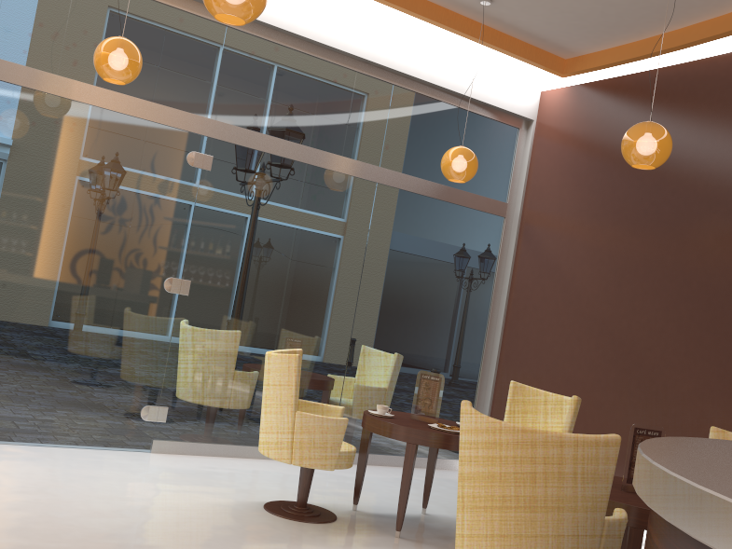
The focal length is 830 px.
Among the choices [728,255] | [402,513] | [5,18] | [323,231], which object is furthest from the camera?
[323,231]

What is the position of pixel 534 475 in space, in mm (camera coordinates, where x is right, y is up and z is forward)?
(667, -797, 3307)

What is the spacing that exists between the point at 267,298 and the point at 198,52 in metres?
2.04

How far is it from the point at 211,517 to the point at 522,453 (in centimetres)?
226

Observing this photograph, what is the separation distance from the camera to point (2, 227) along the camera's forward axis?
568cm

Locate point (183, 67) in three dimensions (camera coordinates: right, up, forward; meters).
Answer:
(-1.41, 1.60, 6.33)

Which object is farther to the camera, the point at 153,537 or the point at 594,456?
the point at 153,537

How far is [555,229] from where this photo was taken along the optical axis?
25.5 feet

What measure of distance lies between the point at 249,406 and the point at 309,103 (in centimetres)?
258

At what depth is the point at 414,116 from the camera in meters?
7.54

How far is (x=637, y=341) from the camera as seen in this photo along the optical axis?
6.80 m

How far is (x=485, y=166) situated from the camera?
8.02m

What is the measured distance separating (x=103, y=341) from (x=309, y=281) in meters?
1.79

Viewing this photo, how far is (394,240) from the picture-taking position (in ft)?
24.6

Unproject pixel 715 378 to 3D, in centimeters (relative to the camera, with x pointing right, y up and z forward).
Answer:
(254, -76, 612)

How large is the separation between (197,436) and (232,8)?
3950 millimetres

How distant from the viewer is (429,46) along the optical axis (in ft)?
24.6

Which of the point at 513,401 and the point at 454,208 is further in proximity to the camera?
the point at 454,208

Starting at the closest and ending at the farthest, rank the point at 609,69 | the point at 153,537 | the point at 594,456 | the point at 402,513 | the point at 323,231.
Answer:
the point at 594,456 < the point at 153,537 < the point at 402,513 < the point at 323,231 < the point at 609,69

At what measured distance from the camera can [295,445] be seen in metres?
5.02

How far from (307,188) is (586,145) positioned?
264 centimetres

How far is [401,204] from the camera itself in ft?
24.6

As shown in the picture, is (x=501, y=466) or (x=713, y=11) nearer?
(x=501, y=466)
